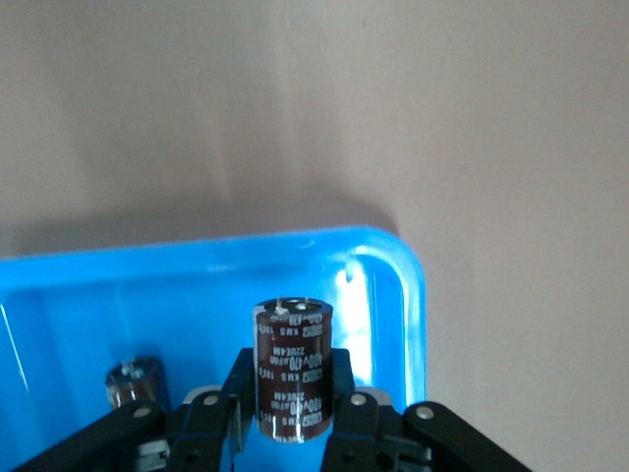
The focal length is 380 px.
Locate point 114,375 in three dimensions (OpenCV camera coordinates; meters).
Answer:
(-0.115, 0.076, 0.214)

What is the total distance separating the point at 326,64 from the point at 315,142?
1.58 inches

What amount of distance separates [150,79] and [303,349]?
0.160 metres

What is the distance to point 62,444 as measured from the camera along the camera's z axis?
0.096 meters

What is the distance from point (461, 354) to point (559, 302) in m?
0.071

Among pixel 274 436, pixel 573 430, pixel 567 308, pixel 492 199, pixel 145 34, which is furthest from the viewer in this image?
pixel 573 430

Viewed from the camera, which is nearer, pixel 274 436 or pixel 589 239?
pixel 274 436

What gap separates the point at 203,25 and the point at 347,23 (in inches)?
2.88

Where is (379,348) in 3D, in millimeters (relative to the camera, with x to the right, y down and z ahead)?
(39, 68, 238)

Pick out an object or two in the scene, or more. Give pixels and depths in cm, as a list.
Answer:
- electrolytic capacitor (291, 370): 12.7 cm

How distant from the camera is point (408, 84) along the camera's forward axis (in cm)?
20.5

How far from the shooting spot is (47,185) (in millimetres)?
205

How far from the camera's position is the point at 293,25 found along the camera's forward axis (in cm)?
19.4

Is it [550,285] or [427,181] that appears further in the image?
[550,285]

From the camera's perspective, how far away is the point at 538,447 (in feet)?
0.890

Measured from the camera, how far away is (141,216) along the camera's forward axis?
21.2 centimetres

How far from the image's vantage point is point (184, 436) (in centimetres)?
9.4

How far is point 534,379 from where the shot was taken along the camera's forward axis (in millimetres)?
256
